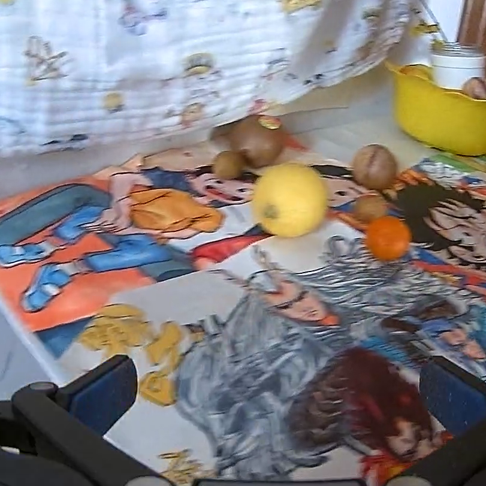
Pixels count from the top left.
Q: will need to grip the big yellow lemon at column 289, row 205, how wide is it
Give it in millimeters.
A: 54 millimeters
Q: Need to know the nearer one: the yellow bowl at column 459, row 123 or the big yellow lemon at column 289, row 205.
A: the big yellow lemon
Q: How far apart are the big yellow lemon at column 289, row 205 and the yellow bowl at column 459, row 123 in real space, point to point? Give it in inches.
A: 14.4 inches
